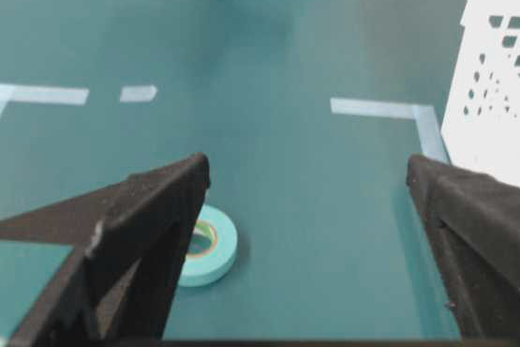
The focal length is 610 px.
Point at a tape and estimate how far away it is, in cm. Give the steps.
Position in the image: (207, 265)
Edges: (202, 285), (223, 213)
Span in pixels = √((223 - 202)² + (285 - 213)²) = 75 px
Actual span ≈ 4.8 cm
Depth = focal length · actual span / span in pixels = 610 · 4.8 / 75 = 39.0 cm
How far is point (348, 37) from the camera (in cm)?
57.0
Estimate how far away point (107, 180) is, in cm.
41.2
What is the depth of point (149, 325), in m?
0.118
